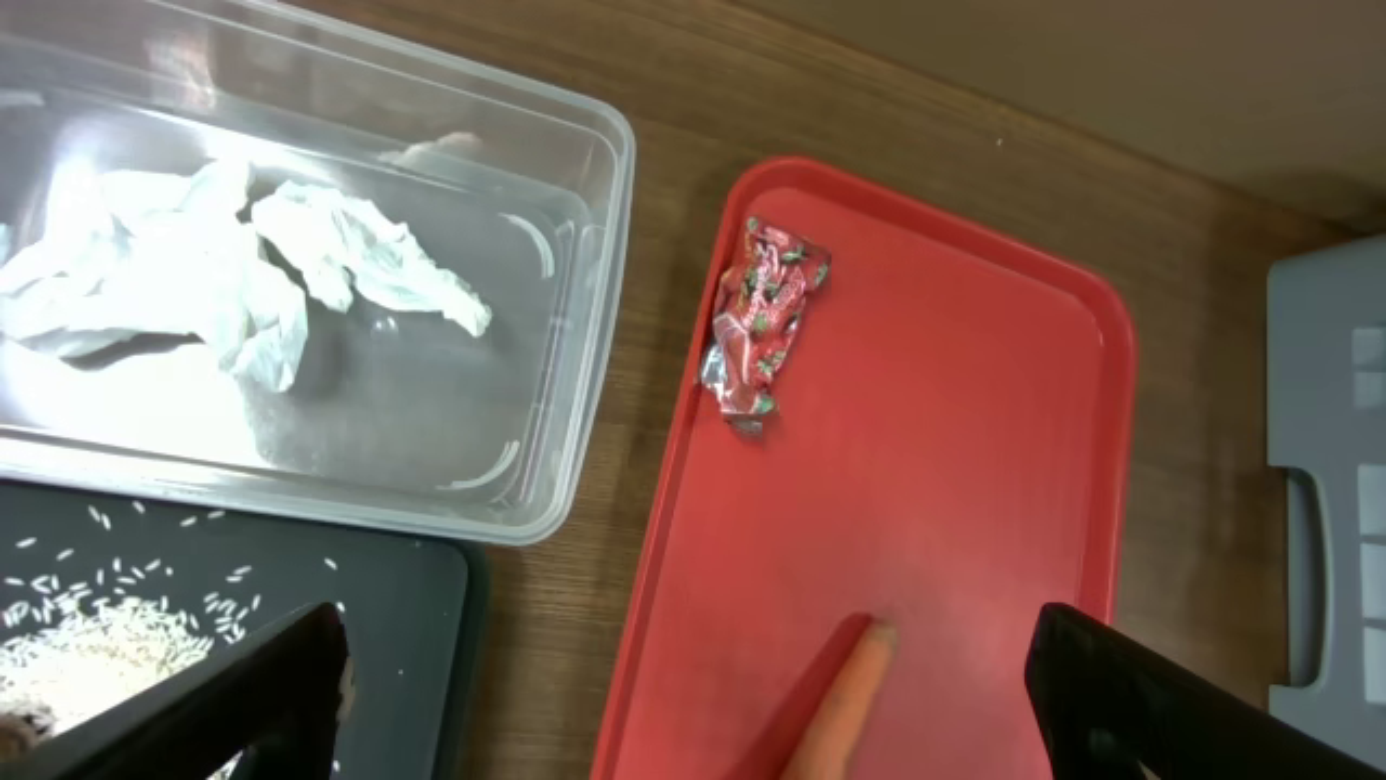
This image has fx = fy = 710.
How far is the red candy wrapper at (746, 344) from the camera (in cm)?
41.6
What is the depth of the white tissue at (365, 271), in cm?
34.2
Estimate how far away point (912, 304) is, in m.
0.442
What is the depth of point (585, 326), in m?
0.287
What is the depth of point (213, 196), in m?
0.314
